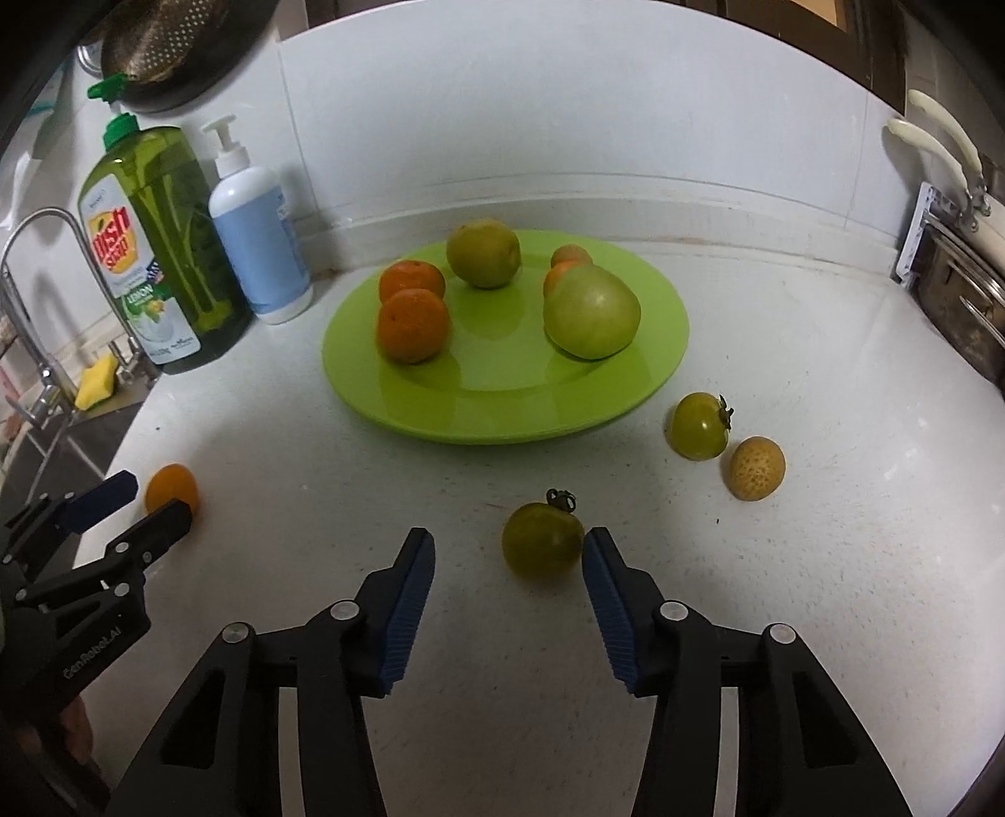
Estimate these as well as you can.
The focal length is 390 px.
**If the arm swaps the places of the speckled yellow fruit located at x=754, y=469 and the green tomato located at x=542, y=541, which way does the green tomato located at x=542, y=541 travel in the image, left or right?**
Right

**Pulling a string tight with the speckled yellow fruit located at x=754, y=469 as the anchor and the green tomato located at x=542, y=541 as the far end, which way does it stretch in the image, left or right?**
Left

